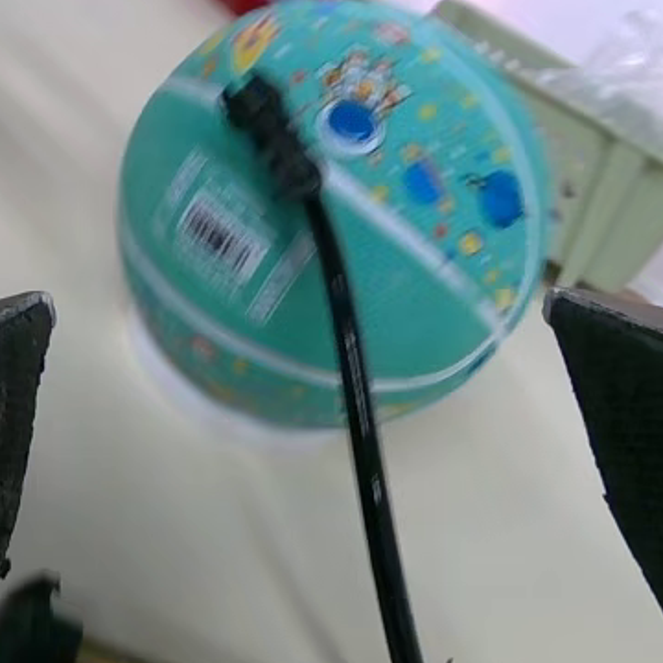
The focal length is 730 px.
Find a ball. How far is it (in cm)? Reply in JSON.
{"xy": [428, 153], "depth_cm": 24.0}
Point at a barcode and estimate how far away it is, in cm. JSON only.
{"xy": [207, 223], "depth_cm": 24.5}
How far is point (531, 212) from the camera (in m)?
0.25
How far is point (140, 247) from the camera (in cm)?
27.3
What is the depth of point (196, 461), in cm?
27.4
